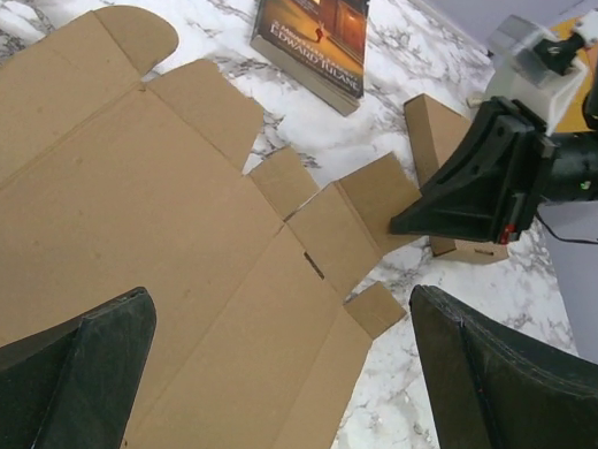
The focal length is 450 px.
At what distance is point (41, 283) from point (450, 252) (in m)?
0.410

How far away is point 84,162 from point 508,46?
283 millimetres

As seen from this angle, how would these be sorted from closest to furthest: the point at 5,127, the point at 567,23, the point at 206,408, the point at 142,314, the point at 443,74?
the point at 142,314 → the point at 5,127 → the point at 206,408 → the point at 567,23 → the point at 443,74

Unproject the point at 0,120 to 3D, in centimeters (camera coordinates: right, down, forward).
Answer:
(-16.4, -5.7, 24.9)

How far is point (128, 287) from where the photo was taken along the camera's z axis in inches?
10.60

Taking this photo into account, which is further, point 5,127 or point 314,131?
point 314,131

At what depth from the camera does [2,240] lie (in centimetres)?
23.3

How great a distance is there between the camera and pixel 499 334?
0.097 meters

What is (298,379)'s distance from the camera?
1.081 feet

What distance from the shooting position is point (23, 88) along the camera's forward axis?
26.2cm

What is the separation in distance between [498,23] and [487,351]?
907 mm

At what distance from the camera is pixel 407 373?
1.400 ft

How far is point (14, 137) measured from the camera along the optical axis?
0.250 metres

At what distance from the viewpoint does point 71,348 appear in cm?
9.5

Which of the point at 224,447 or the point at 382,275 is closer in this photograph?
the point at 224,447

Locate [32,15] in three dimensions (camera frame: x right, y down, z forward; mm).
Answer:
(-169, -132, 290)

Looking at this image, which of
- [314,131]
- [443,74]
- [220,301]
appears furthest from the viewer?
[443,74]

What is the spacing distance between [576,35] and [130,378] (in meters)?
0.316

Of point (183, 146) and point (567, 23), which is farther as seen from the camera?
point (567, 23)

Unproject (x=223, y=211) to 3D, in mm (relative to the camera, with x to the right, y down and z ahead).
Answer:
(-55, -9, 328)

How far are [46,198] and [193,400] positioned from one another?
0.477ft

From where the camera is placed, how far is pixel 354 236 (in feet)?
1.257

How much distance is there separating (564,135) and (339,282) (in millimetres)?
212
